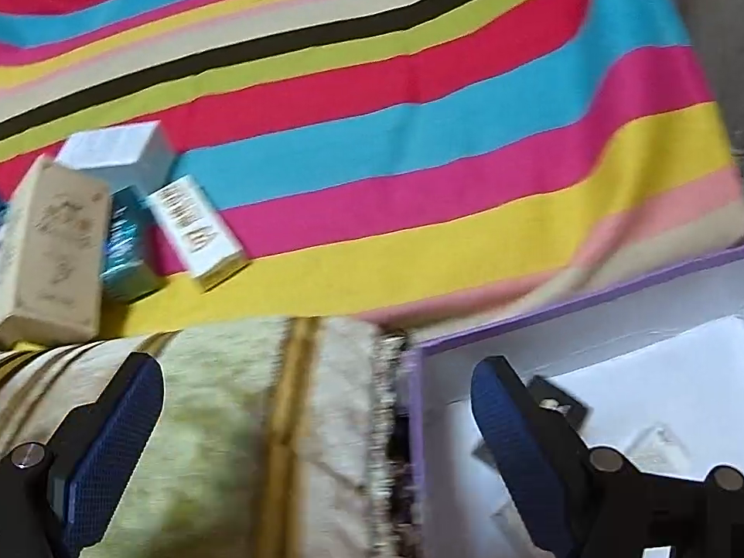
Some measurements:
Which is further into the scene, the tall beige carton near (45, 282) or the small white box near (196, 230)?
In terms of distance to the camera, between the tall beige carton near (45, 282) and the small white box near (196, 230) the larger belongs to the small white box.
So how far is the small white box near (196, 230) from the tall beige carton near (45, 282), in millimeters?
Measured in 3D, the distance from the small white box near (196, 230) to the tall beige carton near (45, 282) is 92 millimeters.
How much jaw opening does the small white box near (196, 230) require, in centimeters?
The estimated width of the small white box near (196, 230) is 3.2 centimeters.
